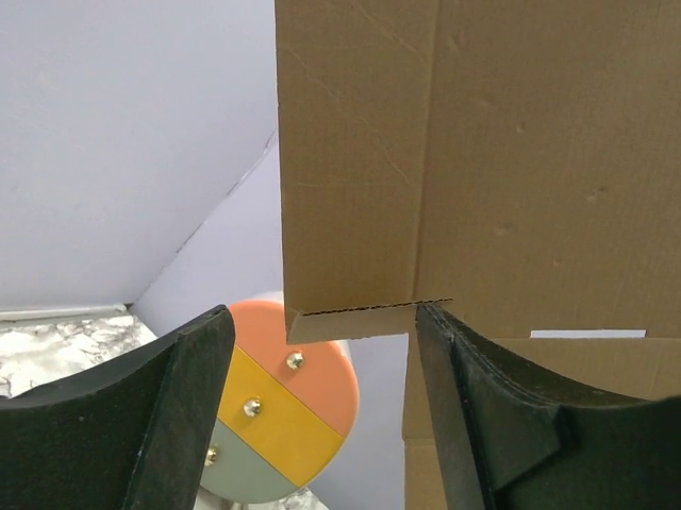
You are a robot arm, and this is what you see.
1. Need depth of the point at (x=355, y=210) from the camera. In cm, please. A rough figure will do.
Roughly 15 centimetres
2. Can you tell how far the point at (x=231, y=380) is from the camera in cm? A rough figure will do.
Roughly 49 centimetres
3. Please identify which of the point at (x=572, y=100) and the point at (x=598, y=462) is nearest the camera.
The point at (x=598, y=462)
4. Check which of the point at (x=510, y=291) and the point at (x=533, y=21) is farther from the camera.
The point at (x=510, y=291)
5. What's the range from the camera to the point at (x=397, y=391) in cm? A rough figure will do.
Roughly 75 centimetres
